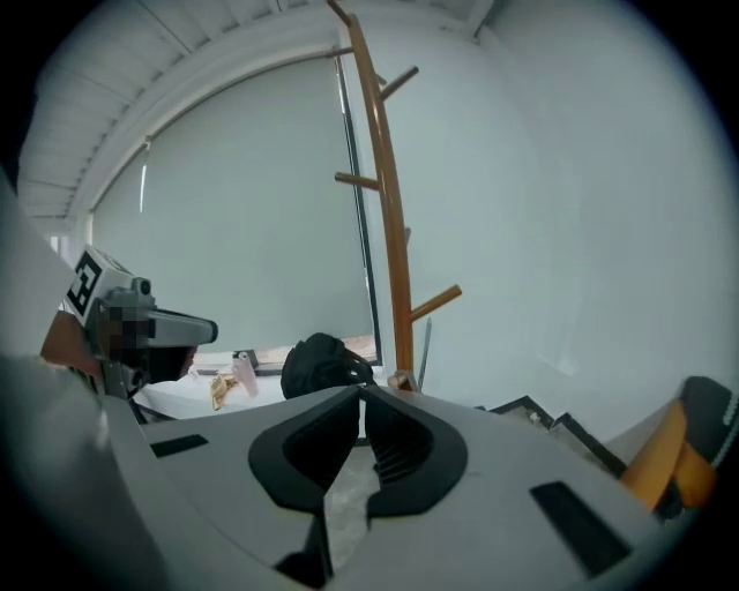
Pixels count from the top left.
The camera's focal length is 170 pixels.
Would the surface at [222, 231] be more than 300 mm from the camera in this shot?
Yes.
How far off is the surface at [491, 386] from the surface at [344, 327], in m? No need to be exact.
About 0.89 m.
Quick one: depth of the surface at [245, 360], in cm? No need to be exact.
About 81 cm.
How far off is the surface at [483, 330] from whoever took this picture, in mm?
About 712 mm.
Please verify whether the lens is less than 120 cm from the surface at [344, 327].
Yes.
